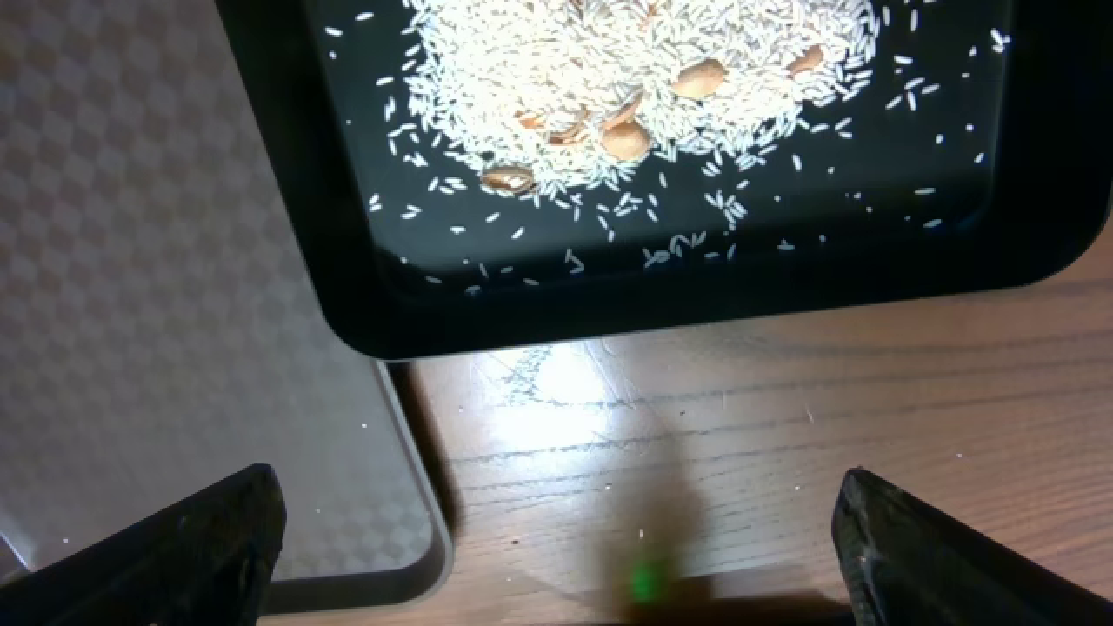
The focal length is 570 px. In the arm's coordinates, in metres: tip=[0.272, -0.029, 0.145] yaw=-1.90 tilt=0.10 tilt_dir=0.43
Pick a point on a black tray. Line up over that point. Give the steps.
Black tray: at (1018, 206)
Going straight down, the gripper lands at: (578, 265)
Gap right in the picture ≈ 0.162 m
Gap up in the picture ≈ 0.031 m
Picture right, in the arm's axes = (cos(yaw), sin(yaw)) = (cos(-1.90), sin(-1.90)) = (-0.323, -0.946)
Picture up, in the arm's axes = (-sin(yaw), cos(yaw)) = (0.946, -0.323)
Move = gap right × picture right + gap up × picture up = 0.162 × (-0.323, -0.946) + 0.031 × (0.946, -0.323) = (-0.023, -0.163) m
New position = tip + move = (0.272, -0.029) + (-0.023, -0.163) = (0.249, -0.192) m
Length of the move = √((-0.023)² + (-0.163)²) = 0.165 m
Lined up before the move (within 0.02 m)? 0.165 ≥ 0.02, so no
